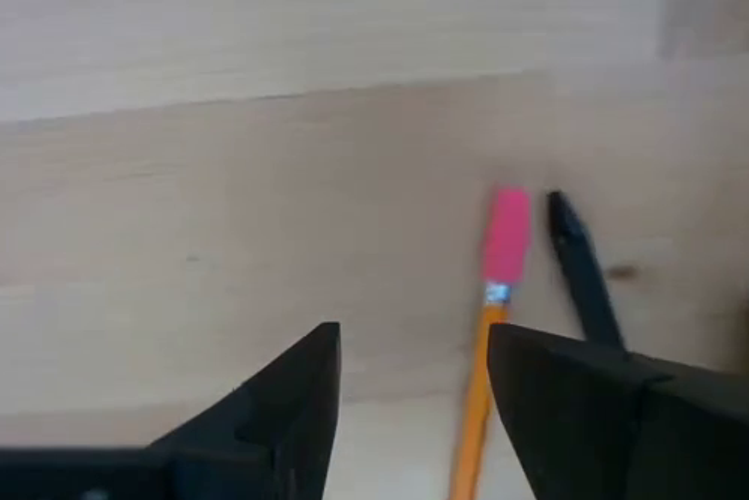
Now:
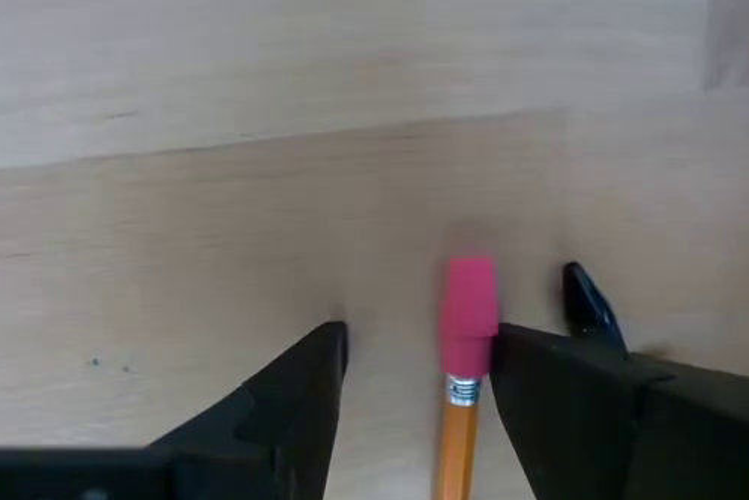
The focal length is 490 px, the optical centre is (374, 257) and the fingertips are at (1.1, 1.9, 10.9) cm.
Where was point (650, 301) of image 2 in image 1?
[621, 223]
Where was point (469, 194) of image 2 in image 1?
[484, 134]
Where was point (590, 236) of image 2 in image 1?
[574, 168]
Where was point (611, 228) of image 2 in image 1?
[589, 163]
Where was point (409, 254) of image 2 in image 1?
[441, 181]
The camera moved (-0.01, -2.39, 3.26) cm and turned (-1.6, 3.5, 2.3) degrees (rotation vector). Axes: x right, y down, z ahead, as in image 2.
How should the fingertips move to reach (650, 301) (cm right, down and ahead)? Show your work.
Same point in image 1: (621, 223)
Lens distortion: small
Without the rotation = (621, 223) rotated by (1.6, -3.5, -2.3) degrees = (583, 201)
Disparity in y = 201 - 301 = -100 px
Pixels from centre = 201 - 257 = -56 px
Depth = (focal length * move down - pixels from centre * move ahead) / disparity = (490 * (-2.39) - (-56) * 3.26) / (-100) = (-1171.1 - (-182.56)) / (-100) = -988.54 / (-100) = 9.9 cm
Right of the camera = (x - centre x) * depth / focal length = (650 - 374) * 9.9 / 490 = 5.6 cm
Down from the camera = (y - centre y) * depth / focal length = (301 - 257) * 9.9 / 490 = 0.9 cm
Offset = (right, down, depth) - fingertips = (5.6, 0.9, 9.9) - (1.1, 1.9, 10.9) = (4.5, -1.0, -1.0) cm
Between the fingers? maybe
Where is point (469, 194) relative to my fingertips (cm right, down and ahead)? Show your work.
Same point in image 1: (484, 134)
Lens distortion: small
Without the rotation = (484, 134) rotated by (1.6, -3.5, -2.3) degrees = (448, 117)
Disparity in y = 117 - 194 = -77 px
Pixels from centre = 117 - 257 = -140 px
Depth = (focal length * move down - pixels from centre * move ahead) / disparity = (490 * (-2.39) - (-140) * 3.26) / (-77) = (-1171.1 - (-456.4)) / (-77) = -714.7 / (-77) = 9.3 cm
Right of the camera = (x - centre x) * depth / focal length = (469 - 374) * 9.3 / 490 = 1.8 cm
Down from the camera = (y - centre y) * depth / focal length = (194 - 257) * 9.3 / 490 = -1.2 cm
Offset = (right, down, depth) - fingertips = (1.8, -1.2, 9.3) - (1.1, 1.9, 10.9) = (0.7, -3.1, -1.6) cm
Between the fingers? no
